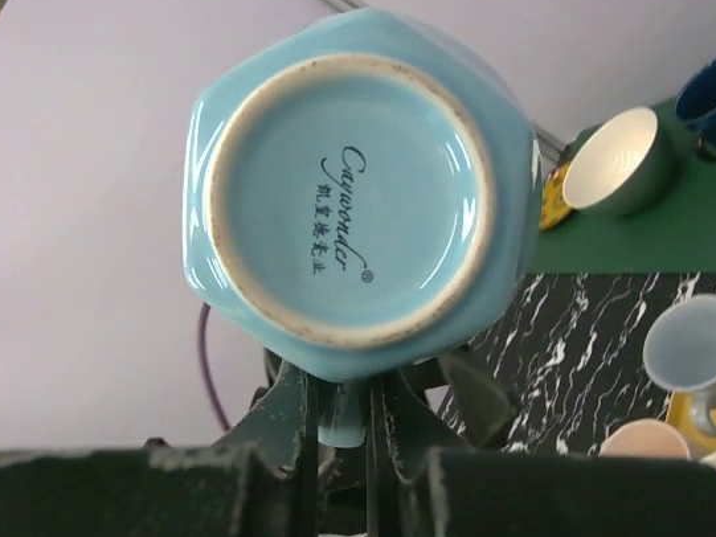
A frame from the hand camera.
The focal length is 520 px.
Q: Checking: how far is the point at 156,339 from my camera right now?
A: approximately 83.7 centimeters
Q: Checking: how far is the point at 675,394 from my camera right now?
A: approximately 50.8 centimeters
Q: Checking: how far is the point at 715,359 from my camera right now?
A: approximately 44.1 centimeters
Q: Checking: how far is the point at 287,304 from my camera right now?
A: approximately 8.3 centimeters
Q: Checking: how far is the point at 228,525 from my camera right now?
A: approximately 3.9 centimeters
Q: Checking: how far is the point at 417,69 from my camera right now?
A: approximately 7.8 centimeters
